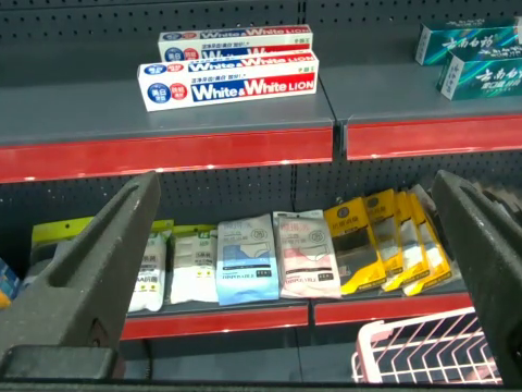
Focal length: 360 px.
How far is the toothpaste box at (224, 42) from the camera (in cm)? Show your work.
True span ≈ 20.7 cm
Opposite edges: (159, 47), (313, 36)
Span in pixels = √((313 − 159)² + (47 − 36)²) = 154 px
Distance from the camera = focal length × true span / span in pixels = 360 × 20.7 / 154 = 48.4 cm
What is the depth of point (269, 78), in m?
0.420
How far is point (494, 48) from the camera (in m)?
0.423
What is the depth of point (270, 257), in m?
0.722
